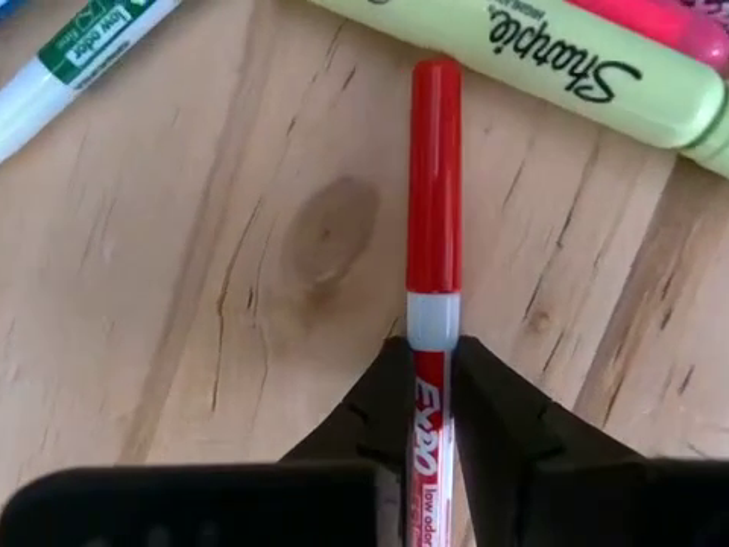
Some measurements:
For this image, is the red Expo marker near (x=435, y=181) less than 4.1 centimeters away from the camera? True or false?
False
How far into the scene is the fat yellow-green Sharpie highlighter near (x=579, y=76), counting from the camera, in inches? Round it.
Approximately 4 inches
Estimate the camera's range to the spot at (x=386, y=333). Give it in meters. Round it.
Approximately 0.11 meters
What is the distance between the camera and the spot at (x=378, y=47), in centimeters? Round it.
Approximately 10 centimeters
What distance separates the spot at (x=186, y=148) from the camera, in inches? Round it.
Approximately 4 inches
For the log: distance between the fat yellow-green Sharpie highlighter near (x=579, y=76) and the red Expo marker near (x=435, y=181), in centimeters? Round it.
Approximately 3 centimeters
